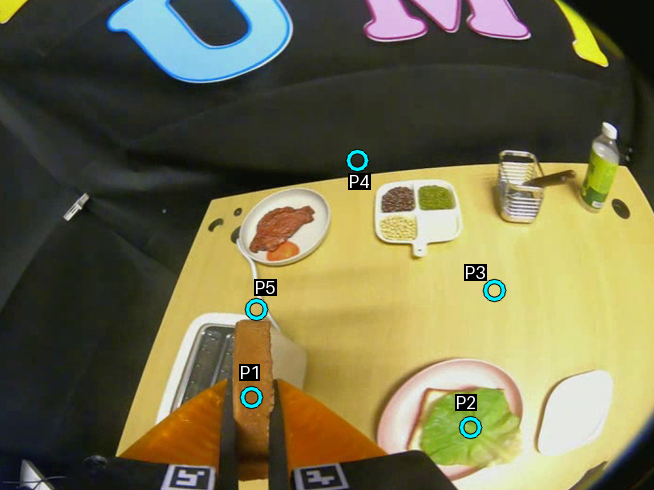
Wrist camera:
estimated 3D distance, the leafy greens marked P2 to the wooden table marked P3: 23.9 cm
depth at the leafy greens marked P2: 30.4 cm
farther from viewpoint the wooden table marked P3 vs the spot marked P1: The wooden table marked P3
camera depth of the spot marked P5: 55.3 cm
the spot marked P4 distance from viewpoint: 71.1 cm
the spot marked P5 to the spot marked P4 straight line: 45.0 cm
